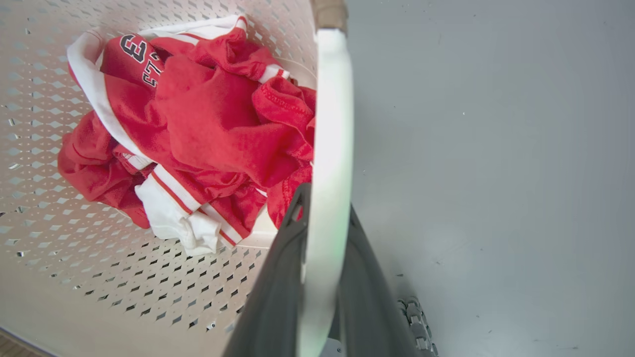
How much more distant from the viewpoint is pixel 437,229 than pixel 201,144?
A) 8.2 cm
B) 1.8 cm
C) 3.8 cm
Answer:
A
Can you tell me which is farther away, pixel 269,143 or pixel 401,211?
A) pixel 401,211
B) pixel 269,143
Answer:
A
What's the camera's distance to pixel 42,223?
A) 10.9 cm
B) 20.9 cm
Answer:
B
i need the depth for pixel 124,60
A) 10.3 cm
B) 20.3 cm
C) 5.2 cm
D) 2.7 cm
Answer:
B
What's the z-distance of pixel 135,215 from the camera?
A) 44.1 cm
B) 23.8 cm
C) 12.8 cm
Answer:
B
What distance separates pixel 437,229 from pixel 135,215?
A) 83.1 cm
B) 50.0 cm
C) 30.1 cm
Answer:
C
